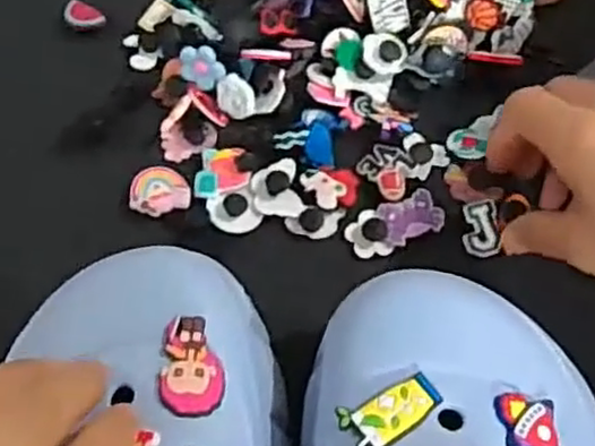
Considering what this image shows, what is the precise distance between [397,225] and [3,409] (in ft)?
0.663

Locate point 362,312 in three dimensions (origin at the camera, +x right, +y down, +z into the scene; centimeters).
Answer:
(2.3, 3.2, 27.9)

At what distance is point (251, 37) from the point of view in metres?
0.396

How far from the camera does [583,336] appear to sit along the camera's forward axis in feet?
1.158

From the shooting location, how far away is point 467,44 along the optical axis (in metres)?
0.390

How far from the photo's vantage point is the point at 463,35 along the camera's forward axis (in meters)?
0.384

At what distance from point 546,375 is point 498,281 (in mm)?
96

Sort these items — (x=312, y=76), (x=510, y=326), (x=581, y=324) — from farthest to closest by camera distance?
(x=312, y=76)
(x=581, y=324)
(x=510, y=326)

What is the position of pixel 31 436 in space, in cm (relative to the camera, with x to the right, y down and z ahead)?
(-7.1, 5.7, 20.9)

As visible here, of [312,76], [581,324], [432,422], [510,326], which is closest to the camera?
[432,422]

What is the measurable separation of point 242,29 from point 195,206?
95 mm

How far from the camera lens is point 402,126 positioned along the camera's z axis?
38.2cm

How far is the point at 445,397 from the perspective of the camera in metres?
0.255

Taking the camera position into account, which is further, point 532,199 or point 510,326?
point 532,199

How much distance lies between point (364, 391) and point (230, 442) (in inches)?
1.84

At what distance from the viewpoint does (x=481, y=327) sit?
10.64 inches

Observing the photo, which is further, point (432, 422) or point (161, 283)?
point (161, 283)

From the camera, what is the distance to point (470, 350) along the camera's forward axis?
265mm

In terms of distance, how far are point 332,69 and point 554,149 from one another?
129 millimetres

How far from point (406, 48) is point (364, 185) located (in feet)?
0.246

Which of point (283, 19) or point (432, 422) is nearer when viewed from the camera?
point (432, 422)

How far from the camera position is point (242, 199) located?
0.372m

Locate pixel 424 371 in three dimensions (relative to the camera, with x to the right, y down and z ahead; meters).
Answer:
(0.043, 0.050, 0.259)
